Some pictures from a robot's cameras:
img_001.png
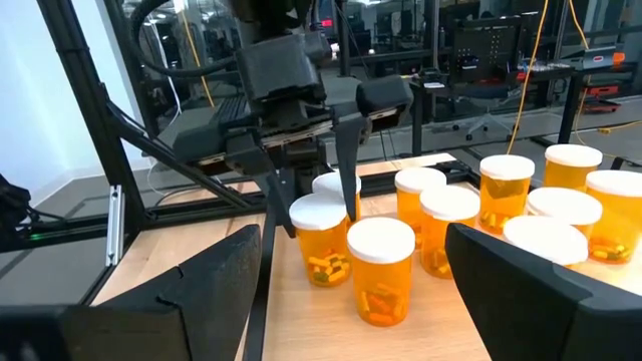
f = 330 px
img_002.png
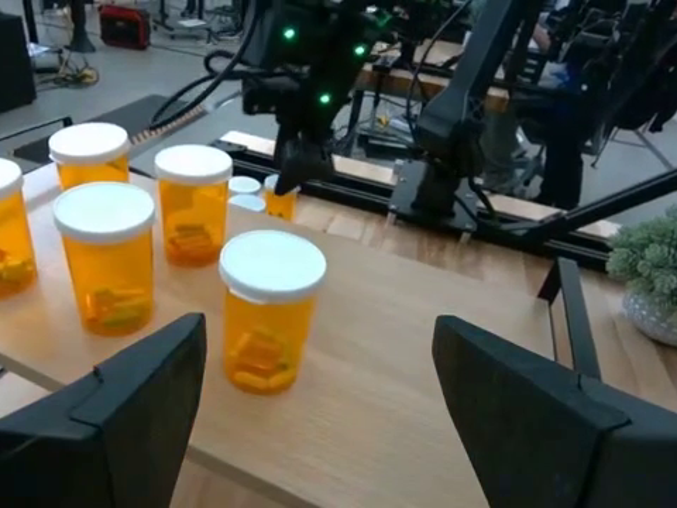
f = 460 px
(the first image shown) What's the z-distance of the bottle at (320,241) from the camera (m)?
0.256
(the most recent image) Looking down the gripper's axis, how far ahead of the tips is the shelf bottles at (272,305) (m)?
0.067
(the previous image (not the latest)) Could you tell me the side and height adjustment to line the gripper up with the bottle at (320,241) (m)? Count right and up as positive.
[-0.016, -0.078]
